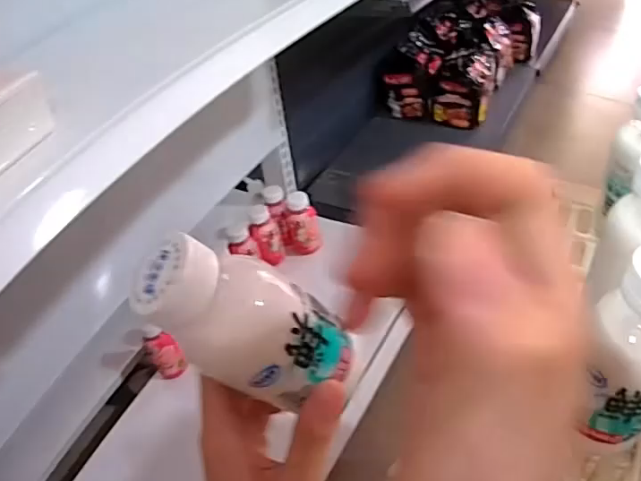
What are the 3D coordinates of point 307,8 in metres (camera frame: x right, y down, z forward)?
(-0.017, -0.227, 0.509)

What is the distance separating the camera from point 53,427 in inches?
33.90

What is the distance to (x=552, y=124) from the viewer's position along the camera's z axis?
3.102 meters

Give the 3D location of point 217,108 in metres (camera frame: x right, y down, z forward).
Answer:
(-0.173, -0.220, 0.894)

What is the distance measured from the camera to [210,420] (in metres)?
0.268

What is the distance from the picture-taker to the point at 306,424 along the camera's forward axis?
0.839 feet

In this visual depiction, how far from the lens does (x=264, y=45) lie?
463mm

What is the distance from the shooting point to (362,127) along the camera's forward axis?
1422mm

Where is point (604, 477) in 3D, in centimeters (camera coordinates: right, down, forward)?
(16.8, 14.2, 27.6)

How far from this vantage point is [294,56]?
1.256 m

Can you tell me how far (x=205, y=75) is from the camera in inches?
16.59

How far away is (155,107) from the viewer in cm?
38.9
